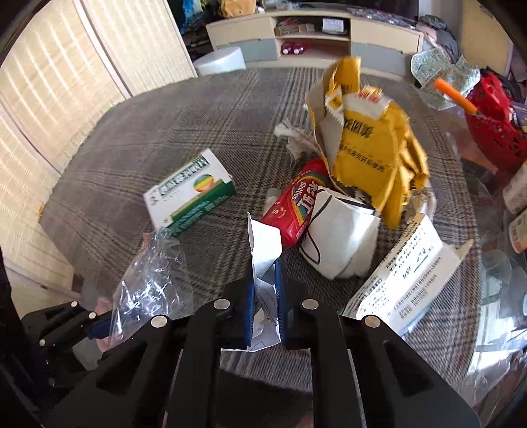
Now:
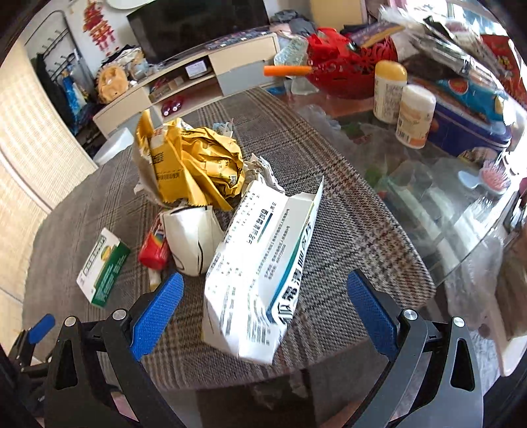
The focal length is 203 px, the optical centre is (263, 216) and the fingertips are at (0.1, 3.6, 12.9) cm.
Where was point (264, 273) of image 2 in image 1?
[400, 311]
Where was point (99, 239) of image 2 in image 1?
[197, 159]
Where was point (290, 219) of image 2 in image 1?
[438, 269]
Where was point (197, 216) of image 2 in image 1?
[369, 220]
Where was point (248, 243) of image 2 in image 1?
[403, 277]
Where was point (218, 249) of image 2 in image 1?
[379, 272]
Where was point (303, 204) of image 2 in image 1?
[452, 260]
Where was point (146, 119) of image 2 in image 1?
[349, 69]
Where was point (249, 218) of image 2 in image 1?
[412, 252]
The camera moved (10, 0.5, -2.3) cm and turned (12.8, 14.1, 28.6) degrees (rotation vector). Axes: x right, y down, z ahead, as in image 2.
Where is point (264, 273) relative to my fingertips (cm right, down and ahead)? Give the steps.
Match in image 1: (400, 311)
Lens distortion: too large to triangulate
Depth ≈ 14.0 cm
Right of the camera ≈ 0.1 cm
Down from the camera ≈ 4.1 cm
Offset = (right, down, depth) - fingertips = (0.1, 4.1, 14.0) - (0.1, 3.6, 12.9) = (0.0, 0.5, 1.1) cm
If I closed now, would that point be between the fingertips? maybe
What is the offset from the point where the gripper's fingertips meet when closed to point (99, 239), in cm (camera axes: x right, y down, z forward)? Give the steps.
Match in image 1: (197, 159)
Lens distortion: too large to triangulate
Depth ≈ 22.3 cm
Right of the camera ≈ -23.8 cm
Down from the camera ≈ 3.3 cm
Offset = (right, down, depth) - fingertips = (-23.8, 3.3, 22.3) - (0.1, 3.6, 12.9) = (-23.9, -0.3, 9.4) cm
If I closed now, would that point be between the fingertips? no
